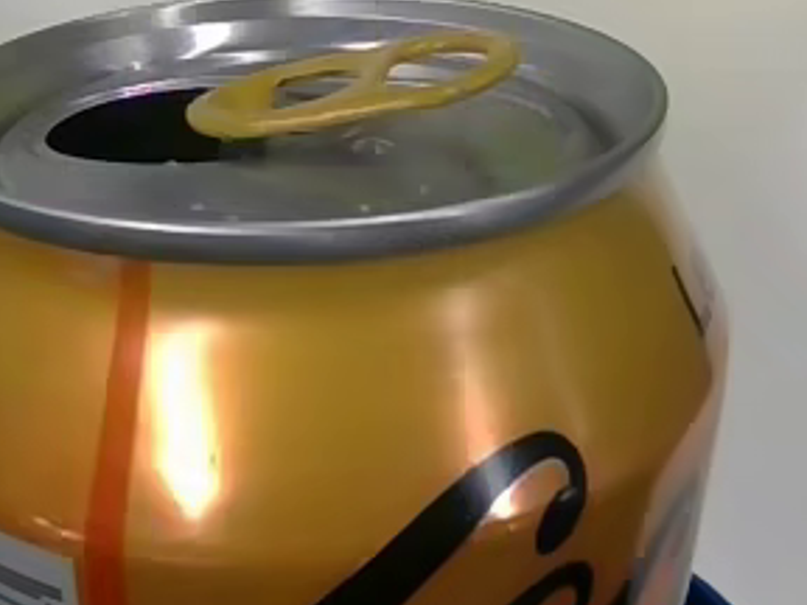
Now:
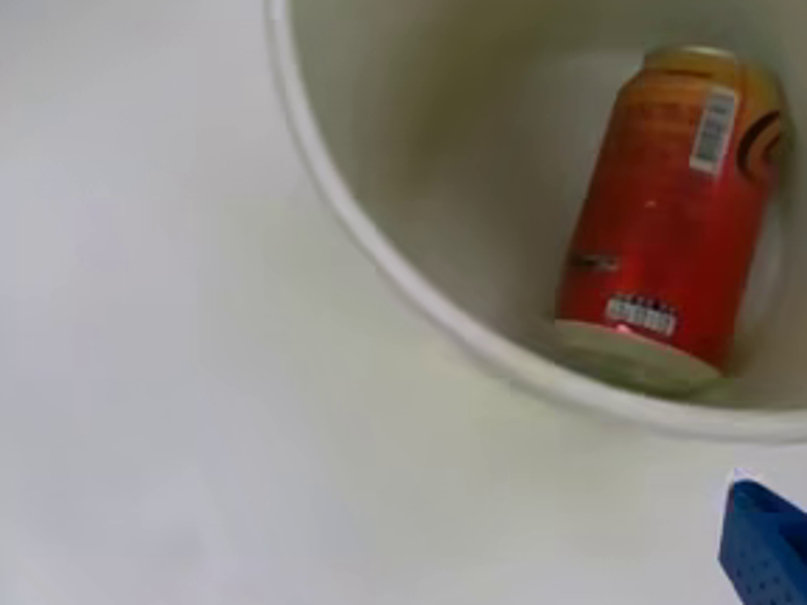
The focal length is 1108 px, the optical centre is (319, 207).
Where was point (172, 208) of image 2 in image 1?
out of view
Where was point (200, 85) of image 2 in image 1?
out of view
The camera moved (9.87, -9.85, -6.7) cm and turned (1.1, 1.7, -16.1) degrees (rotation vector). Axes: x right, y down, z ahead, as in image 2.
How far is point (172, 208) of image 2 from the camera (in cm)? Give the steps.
Same point in image 1: out of view, so can't triangulate
Depth by eye ~ 48.8 cm
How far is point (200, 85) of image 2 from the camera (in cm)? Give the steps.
Same point in image 1: out of view, so can't triangulate
Depth by eye ~ 50.4 cm
